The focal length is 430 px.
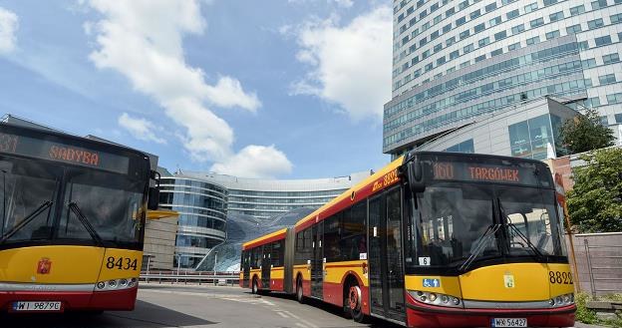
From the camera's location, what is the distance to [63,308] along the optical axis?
6969 mm

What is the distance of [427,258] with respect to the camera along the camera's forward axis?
664 cm

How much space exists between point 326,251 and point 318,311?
197 centimetres

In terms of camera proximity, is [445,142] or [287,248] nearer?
[287,248]

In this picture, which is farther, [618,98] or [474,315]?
[618,98]

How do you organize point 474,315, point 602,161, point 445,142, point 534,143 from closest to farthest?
1. point 474,315
2. point 602,161
3. point 534,143
4. point 445,142

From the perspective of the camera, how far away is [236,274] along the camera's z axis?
39.3 meters

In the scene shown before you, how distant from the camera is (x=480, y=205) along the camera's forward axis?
6930 mm

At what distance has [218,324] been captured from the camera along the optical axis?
916 cm

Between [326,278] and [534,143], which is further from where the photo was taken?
[534,143]

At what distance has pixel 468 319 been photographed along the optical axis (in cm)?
636

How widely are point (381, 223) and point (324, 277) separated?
4.49m

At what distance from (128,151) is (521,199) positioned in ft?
23.2

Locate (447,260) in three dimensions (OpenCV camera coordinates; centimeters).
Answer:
(204, 145, 652)

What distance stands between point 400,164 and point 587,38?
257 ft

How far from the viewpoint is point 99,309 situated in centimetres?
740

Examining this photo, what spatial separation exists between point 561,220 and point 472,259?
73.8 inches

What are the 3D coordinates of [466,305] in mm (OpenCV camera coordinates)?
(2291, 2079, 6387)

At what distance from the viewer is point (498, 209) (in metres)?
6.93

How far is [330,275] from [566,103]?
70059mm

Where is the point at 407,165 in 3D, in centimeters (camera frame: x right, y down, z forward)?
(162, 3, 734)

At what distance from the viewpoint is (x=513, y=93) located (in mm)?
72688

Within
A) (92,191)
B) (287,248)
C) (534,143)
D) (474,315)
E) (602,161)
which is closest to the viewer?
(474,315)
